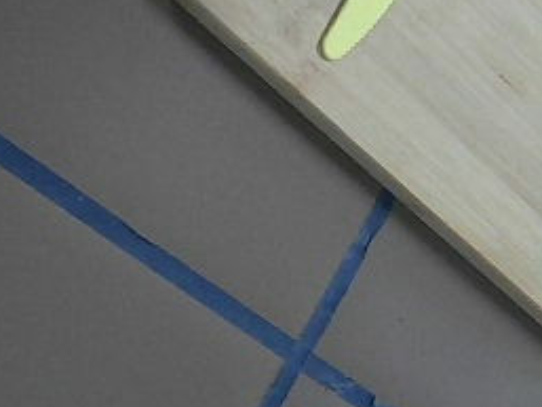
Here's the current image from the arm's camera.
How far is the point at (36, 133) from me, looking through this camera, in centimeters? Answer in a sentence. From where the picture was taken, the point at (36, 133) is about 37.6 centimeters away.
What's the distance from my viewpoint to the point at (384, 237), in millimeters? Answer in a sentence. Looking through the camera, the point at (384, 237) is about 463 millimeters away.
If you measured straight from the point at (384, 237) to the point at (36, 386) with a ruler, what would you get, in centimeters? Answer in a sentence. The distance from the point at (384, 237) to the point at (36, 386) is 17.2 centimeters.
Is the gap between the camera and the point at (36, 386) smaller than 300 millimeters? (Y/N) N
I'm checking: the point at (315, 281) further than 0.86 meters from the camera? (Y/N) N
